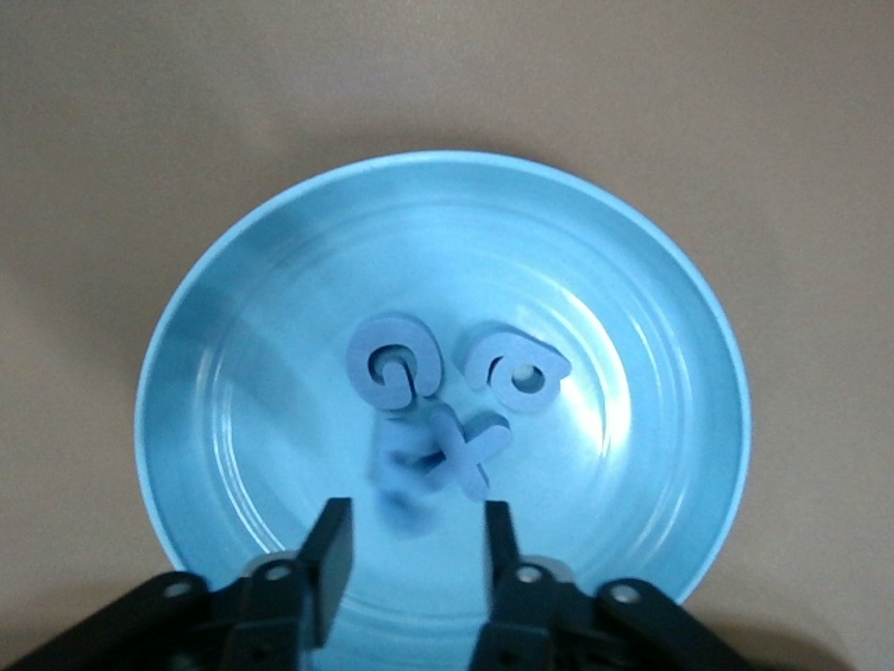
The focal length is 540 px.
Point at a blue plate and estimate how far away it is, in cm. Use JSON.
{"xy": [622, 478], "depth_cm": 19.6}
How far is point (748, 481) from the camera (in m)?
0.208
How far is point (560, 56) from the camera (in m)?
0.165
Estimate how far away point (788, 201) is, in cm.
17.8
